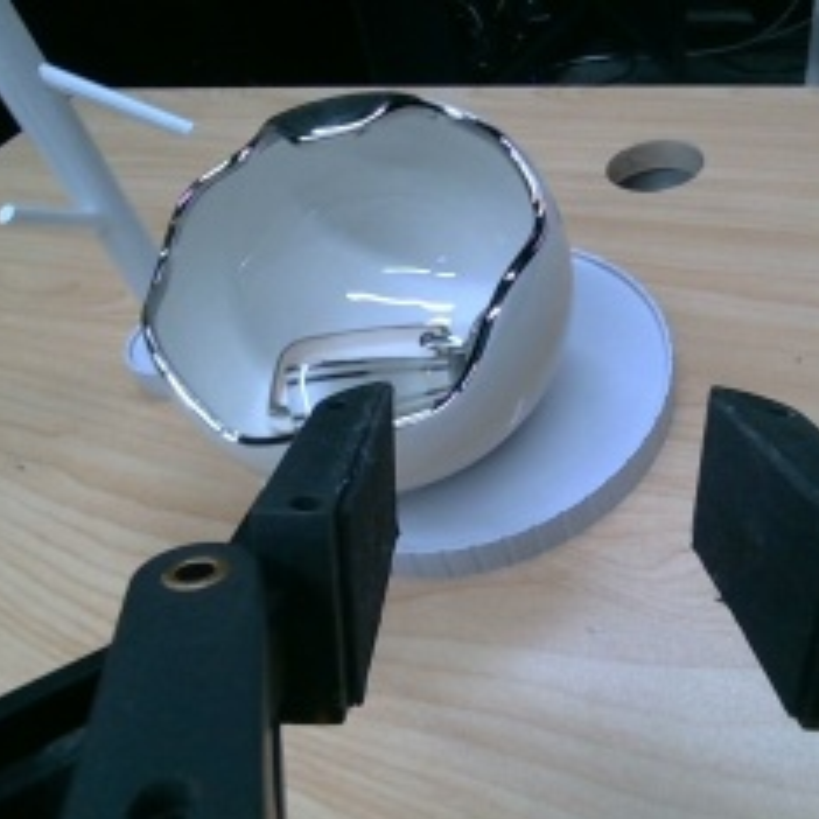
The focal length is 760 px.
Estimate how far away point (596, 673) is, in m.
0.222
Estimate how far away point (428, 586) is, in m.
0.254
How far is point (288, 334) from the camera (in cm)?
29.3
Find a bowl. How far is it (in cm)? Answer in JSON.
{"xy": [365, 264], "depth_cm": 29.8}
